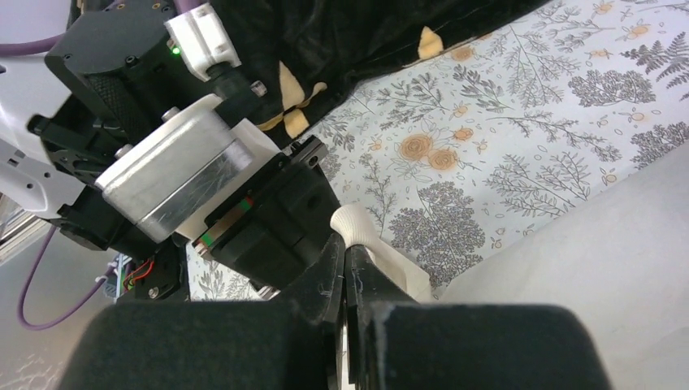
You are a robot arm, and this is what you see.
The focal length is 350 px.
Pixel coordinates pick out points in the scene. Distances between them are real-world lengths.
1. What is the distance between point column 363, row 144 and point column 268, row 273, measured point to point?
311 millimeters
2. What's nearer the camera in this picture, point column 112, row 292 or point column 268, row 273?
Point column 268, row 273
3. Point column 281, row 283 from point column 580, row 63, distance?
398 millimeters
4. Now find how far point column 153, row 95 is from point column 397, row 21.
405 millimeters
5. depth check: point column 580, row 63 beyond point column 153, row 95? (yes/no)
Yes
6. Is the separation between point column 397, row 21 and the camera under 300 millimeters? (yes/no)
No
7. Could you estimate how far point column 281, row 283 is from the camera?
175 millimeters
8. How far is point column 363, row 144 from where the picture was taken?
454 millimeters
